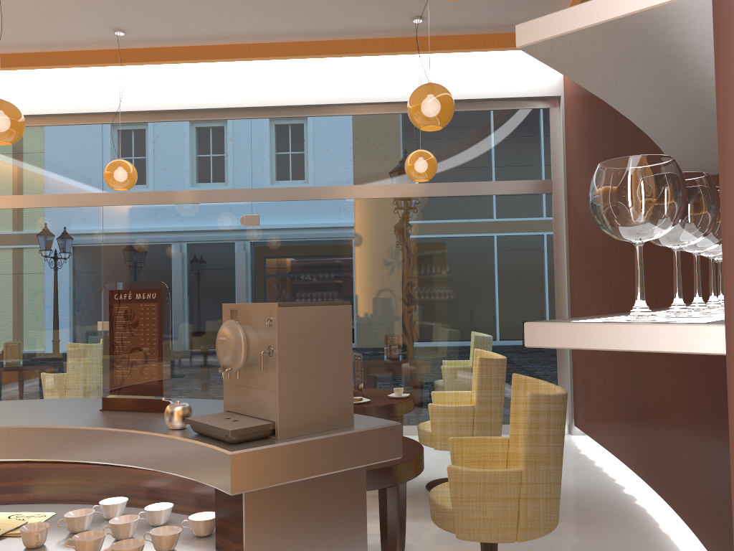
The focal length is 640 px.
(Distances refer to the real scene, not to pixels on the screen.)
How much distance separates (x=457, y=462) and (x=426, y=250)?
3.52 m

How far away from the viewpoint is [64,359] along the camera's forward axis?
270 inches

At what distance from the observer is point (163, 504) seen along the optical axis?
1.84 meters

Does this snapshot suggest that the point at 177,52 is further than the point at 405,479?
Yes

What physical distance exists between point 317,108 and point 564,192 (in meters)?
2.74

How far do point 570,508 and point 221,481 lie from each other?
346 cm

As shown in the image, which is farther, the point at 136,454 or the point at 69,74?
the point at 69,74

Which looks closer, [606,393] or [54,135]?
[606,393]

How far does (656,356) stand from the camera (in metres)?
4.20

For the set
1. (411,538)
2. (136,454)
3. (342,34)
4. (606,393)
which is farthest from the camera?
(342,34)

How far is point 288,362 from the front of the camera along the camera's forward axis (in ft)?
5.26

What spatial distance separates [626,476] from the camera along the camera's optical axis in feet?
16.4

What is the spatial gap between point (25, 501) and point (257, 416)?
0.94m

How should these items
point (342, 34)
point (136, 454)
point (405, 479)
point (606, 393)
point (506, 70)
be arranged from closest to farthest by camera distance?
point (136, 454) < point (405, 479) < point (606, 393) < point (342, 34) < point (506, 70)

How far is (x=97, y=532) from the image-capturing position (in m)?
1.62

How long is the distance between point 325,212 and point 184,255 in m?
1.59

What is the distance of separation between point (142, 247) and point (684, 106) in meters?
6.42

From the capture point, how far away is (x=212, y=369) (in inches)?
267

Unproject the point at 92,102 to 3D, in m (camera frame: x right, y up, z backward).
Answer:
(-2.96, 1.87, -6.86)

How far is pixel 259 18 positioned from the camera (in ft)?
18.9

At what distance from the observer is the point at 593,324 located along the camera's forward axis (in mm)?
822

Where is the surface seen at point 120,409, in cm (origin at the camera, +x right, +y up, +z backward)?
(-80, -43, -206)

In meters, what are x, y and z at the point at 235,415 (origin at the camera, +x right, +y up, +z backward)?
(-0.35, -0.37, -1.71)
